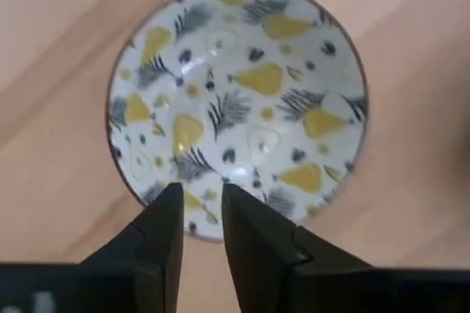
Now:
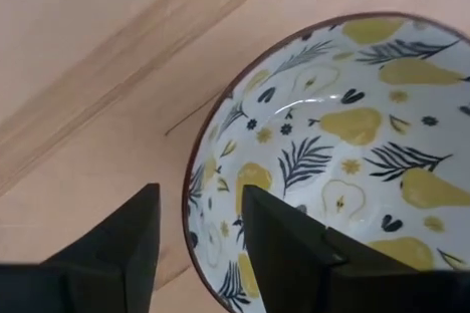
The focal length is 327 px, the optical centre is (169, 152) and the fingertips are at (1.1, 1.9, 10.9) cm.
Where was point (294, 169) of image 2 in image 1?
[222, 119]
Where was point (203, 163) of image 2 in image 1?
[122, 97]
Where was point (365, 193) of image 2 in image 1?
[279, 134]
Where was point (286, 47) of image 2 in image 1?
[167, 7]
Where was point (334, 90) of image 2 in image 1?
[241, 51]
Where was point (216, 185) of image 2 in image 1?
[151, 128]
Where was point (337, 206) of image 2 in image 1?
[260, 148]
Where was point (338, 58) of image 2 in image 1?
[230, 22]
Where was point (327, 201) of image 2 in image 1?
[251, 144]
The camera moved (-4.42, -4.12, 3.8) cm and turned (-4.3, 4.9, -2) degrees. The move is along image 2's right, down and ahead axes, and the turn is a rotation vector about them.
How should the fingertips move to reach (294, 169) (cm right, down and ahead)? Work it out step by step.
Same point in image 1: (222, 119)
Lens distortion: small
With the camera's turn undone = (222, 119) rotated by (4.3, -4.9, 2) degrees = (196, 96)
Parallax in x = 196 - 294 = -98 px
Pixels from centre = 196 - 169 = 27 px
Depth = (focal length * move right - pixels from centre * move ahead) / parallax = (327 * (-4.42) - 27 * 3.8) / (-98) = (-1445.34 - 102.6) / (-98) = -1547.94 / (-98) = 15.8 cm
Right of the camera = (x - centre x) * depth / focal length = (294 - 169) * 15.8 / 327 = 6.0 cm
Down from the camera = (y - centre y) * depth / focal length = (169 - 152) * 15.8 / 327 = 0.8 cm
From the fingertips = (right, down, depth) - fingertips = (6.0, 0.8, 15.8) - (1.1, 1.9, 10.9) = (4.9, -1.1, 4.9) cm
Between the fingers? no
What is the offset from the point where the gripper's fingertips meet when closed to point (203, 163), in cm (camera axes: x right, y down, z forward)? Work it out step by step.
Same point in image 1: (122, 97)
Lens distortion: small
With the camera's turn undone = (122, 97) rotated by (4.3, -4.9, 2) degrees = (94, 68)
Parallax in x = 94 - 203 = -109 px
Pixels from centre = 94 - 169 = -75 px
Depth = (focal length * move right - pixels from centre * move ahead) / parallax = (327 * (-4.42) - (-75) * 3.8) / (-109) = (-1445.34 - (-285)) / (-109) = -1160.34 / (-109) = 10.6 cm
Right of the camera = (x - centre x) * depth / focal length = (203 - 169) * 10.6 / 327 = 1.1 cm
Down from the camera = (y - centre y) * depth / focal length = (163 - 152) * 10.6 / 327 = 0.4 cm
From the fingertips = (right, down, depth) - fingertips = (1.1, 0.4, 10.6) - (1.1, 1.9, 10.9) = (0.0, -1.5, -0.3) cm
Between the fingers? maybe
